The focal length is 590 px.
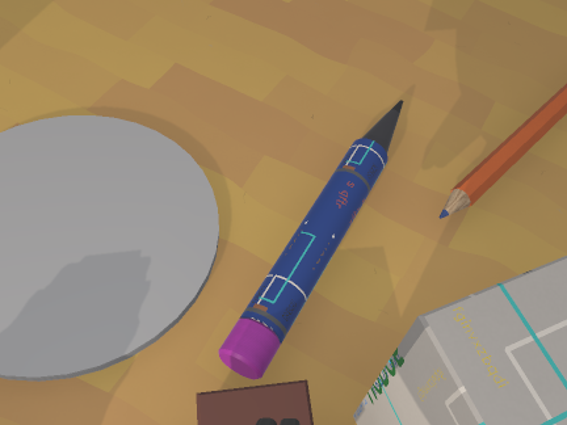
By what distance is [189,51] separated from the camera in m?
0.26

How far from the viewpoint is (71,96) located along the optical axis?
0.24 m

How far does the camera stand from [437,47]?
0.912ft

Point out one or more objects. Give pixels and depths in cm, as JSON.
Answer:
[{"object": "marker", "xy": [307, 253], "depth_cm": 19.4}, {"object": "coaster", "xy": [58, 248], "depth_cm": 20.2}, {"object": "pencil", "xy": [524, 138], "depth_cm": 23.7}]

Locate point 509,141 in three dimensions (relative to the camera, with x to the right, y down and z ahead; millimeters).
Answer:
(94, -30, 236)

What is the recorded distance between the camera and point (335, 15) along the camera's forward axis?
285 mm

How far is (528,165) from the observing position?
24.2 cm

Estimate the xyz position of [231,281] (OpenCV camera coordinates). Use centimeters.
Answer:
(-1.8, 2.4, 20.4)

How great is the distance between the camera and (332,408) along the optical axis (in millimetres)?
182

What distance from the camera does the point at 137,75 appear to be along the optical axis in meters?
0.25

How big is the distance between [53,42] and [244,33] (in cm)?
8.3

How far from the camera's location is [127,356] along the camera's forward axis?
18.6cm
